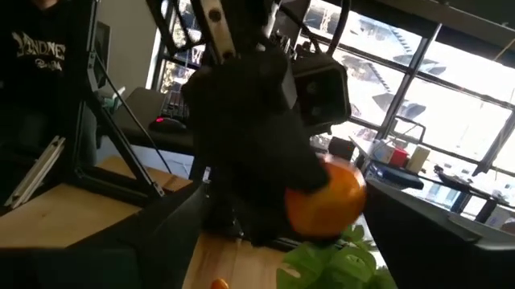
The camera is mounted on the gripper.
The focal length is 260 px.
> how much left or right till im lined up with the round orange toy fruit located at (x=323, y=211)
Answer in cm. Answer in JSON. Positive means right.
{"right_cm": 1.1}
